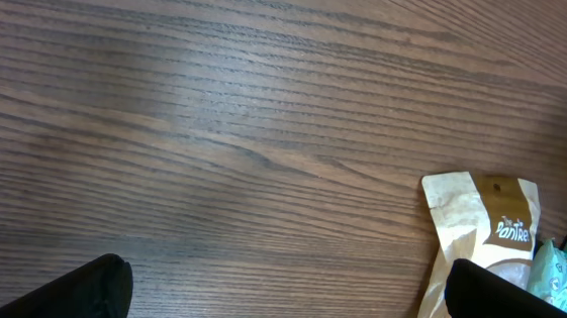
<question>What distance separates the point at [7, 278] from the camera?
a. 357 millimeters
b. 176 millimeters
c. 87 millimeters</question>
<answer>b.</answer>
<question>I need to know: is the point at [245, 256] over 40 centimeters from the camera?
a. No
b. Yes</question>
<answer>a.</answer>
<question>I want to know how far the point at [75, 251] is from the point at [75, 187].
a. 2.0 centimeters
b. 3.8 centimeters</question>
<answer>b.</answer>
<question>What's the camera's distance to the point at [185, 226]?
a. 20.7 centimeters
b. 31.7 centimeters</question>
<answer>a.</answer>
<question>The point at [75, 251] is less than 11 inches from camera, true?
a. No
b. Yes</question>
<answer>b.</answer>
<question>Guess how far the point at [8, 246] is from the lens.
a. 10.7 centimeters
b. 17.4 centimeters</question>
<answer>b.</answer>
